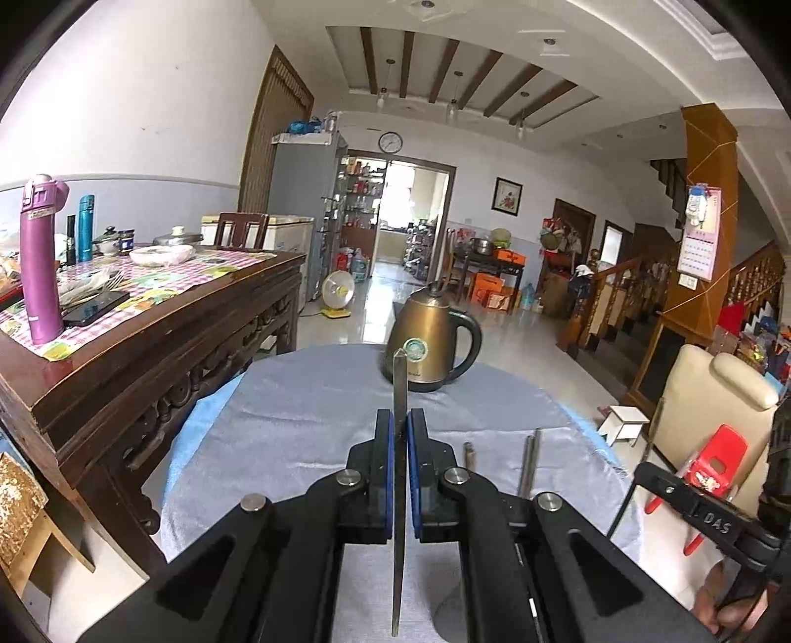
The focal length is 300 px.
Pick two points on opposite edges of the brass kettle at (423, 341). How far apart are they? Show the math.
Physical size ≈ 20.4 cm
Edge pixels: (397, 314), (458, 376)
Apparent size = sqrt((458 - 397)^2 + (376 - 314)^2) = 87 px
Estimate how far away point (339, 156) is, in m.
2.731
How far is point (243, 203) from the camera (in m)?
2.200
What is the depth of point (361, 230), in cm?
445.4
